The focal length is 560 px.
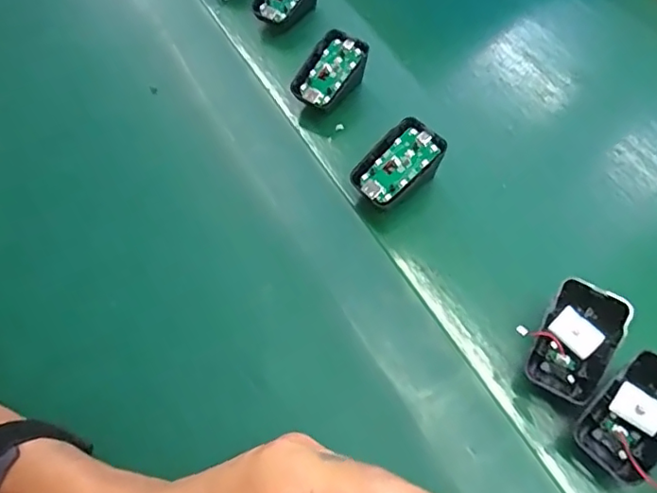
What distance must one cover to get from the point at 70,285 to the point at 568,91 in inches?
18.71

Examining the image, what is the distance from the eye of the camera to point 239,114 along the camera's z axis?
18.99 inches

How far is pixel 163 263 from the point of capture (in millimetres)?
519

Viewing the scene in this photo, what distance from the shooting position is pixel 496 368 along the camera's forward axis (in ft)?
1.186

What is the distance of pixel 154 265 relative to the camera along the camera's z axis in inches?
20.38

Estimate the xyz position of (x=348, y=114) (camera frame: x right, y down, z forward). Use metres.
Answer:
(0.018, -0.118, 0.494)

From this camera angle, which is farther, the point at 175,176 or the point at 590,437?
the point at 175,176

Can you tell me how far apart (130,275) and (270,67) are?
23.2 centimetres

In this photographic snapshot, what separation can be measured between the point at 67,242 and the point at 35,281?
42 mm

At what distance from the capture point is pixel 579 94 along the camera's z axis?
49.0cm

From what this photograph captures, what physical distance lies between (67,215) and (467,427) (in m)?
0.364

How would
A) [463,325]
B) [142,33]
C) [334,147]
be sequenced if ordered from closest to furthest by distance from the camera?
1. [463,325]
2. [334,147]
3. [142,33]

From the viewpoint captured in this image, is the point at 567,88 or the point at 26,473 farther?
the point at 567,88

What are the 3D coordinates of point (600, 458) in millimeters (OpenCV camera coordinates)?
(157, 121, 323)

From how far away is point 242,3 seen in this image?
1.913 feet

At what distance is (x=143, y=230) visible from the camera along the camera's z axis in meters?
0.508

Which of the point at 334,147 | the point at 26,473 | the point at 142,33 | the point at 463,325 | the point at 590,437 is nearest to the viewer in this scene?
the point at 26,473

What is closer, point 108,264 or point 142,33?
point 108,264

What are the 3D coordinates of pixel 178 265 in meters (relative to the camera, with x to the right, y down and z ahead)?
(-0.141, 0.017, 0.524)

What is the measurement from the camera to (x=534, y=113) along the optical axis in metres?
0.481

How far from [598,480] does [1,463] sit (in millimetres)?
327

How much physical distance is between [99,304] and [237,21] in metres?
0.308

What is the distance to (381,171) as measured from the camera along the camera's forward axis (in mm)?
418
